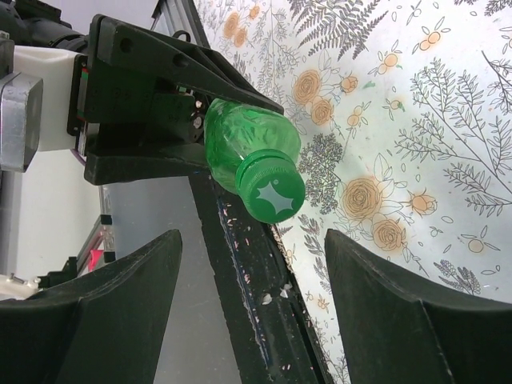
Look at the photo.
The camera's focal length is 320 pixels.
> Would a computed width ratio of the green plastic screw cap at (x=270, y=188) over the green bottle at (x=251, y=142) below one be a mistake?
no
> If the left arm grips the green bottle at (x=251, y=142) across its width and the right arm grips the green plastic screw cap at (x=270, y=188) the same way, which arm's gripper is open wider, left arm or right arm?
left arm
